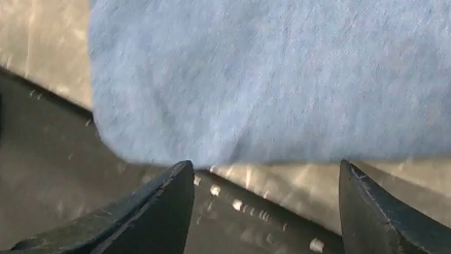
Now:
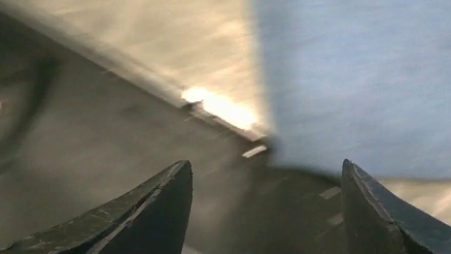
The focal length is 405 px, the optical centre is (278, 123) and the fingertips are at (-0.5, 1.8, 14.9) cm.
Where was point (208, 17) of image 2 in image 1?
[75, 35]
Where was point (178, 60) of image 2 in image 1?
[66, 77]
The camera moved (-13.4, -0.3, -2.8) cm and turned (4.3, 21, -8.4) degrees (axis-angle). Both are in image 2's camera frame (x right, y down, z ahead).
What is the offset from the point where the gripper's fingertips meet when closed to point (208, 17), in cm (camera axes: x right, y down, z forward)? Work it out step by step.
Match in image 1: (75, 35)
Lens distortion: small
Without the rotation = (75, 35) rotated by (-4.3, -21, 8.4) degrees = (-138, -5)
Parallax in x = -138 - 208 = -346 px
Pixels from centre = -138 - 278 = -416 px
Depth = (focal length * move right - pixels from centre * move ahead) / parallax = (405 * (-13.4) - (-416) * (-2.8)) / (-346) = (-5427 - 1164.8) / (-346) = -6591.8 / (-346) = 19.1 cm
Right of the camera = (x - centre x) * depth / focal length = (208 - 278) * 19.1 / 405 = -3.3 cm
Down from the camera = (y - centre y) * depth / focal length = (17 - 123) * 19.1 / 405 = -5.0 cm
Offset = (right, down, depth) - fingertips = (-3.3, -5.0, 19.1) - (-0.5, 1.8, 14.9) = (-2.8, -6.8, 4.2) cm
Between the fingers? no
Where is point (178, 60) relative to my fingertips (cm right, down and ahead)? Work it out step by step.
Match in image 1: (66, 77)
Lens distortion: small
Without the rotation = (66, 77) rotated by (-4.3, -21, 8.4) degrees = (-166, 44)
Parallax in x = -166 - 178 = -344 px
Pixels from centre = -166 - 278 = -444 px
Depth = (focal length * move right - pixels from centre * move ahead) / parallax = (405 * (-13.4) - (-444) * (-2.8)) / (-344) = (-5427 - 1243.2) / (-344) = -6670.2 / (-344) = 19.4 cm
Right of the camera = (x - centre x) * depth / focal length = (178 - 278) * 19.4 / 405 = -4.8 cm
Down from the camera = (y - centre y) * depth / focal length = (60 - 123) * 19.4 / 405 = -3.0 cm
Offset = (right, down, depth) - fingertips = (-4.8, -3.0, 19.4) - (-0.5, 1.8, 14.9) = (-4.3, -4.8, 4.5) cm
Between the fingers? no
